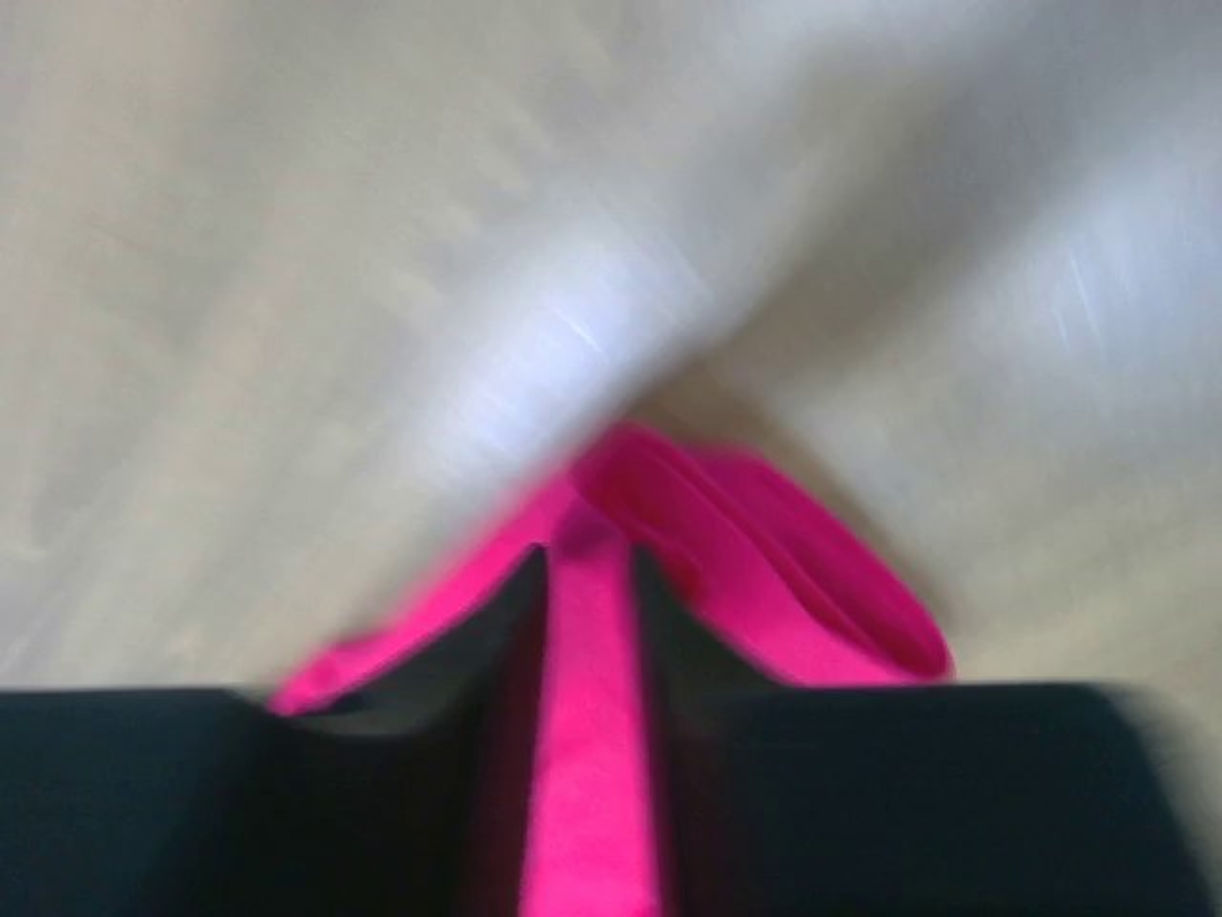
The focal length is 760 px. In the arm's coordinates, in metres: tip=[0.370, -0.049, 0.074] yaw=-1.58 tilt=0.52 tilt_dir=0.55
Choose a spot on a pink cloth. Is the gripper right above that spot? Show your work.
Pink cloth: at (860, 635)
Spot straight below the gripper: (658, 448)
Error right in the image ≈ 0.056 m
Error up in the image ≈ -0.040 m
Image right, in the arm's axes = (cos(yaw), sin(yaw)) = (cos(-1.58), sin(-1.58)) = (-0.009, -1.000)
Image up, in the arm's axes = (-sin(yaw), cos(yaw)) = (1.000, -0.009)
Move = error right × image right + error up × image up = 0.056 × (-0.009, -1.000) + (-0.040) × (1.000, -0.009) = (-0.041, -0.056) m
New position = tip + move = (0.370, -0.049) + (-0.041, -0.056) = (0.329, -0.105) m
Distance to move = √((-0.041)² + (-0.056)²) = 0.069 m
Lined up (within 0.02 m)? 0.069 ≥ 0.02, so no
